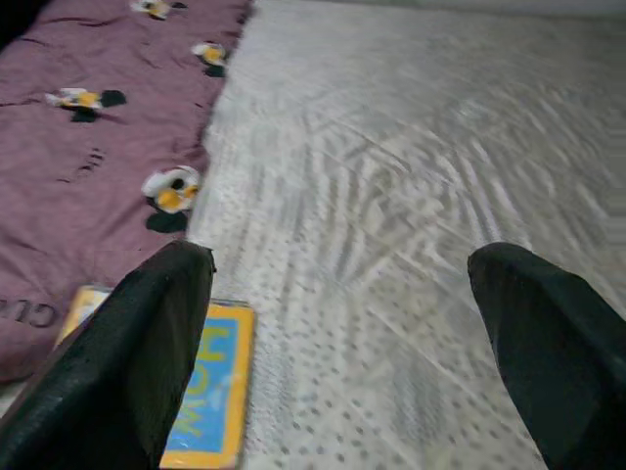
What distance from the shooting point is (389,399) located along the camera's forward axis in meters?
0.40

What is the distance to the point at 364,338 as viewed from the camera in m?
0.45

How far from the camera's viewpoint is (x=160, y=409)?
0.233 ft

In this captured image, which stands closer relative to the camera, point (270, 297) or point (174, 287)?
point (174, 287)

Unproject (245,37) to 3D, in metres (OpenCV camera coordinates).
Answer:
(-0.169, -0.488, 0.999)

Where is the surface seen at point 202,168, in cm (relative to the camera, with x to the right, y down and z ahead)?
(-17.3, -10.1, 63.3)

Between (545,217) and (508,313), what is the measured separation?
1.992 feet

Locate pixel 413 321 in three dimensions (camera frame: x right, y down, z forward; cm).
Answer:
(11.7, 10.4, 46.6)

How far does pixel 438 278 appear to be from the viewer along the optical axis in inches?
20.15

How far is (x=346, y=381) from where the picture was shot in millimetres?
413

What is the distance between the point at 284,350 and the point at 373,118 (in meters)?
0.51

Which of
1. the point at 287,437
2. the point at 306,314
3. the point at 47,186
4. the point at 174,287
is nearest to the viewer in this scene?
the point at 174,287

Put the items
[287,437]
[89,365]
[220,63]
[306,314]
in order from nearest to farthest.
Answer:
[89,365] → [287,437] → [306,314] → [220,63]

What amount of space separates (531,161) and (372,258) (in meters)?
0.39

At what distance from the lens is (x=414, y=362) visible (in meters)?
0.43

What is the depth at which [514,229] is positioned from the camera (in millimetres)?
583

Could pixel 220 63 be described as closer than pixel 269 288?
No

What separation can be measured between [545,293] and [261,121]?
71.7 centimetres

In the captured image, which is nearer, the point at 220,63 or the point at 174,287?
the point at 174,287

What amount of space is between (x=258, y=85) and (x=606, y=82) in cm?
82.3

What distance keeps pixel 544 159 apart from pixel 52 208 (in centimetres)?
79.2

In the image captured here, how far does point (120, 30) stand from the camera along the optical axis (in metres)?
0.91

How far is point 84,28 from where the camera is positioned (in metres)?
0.92
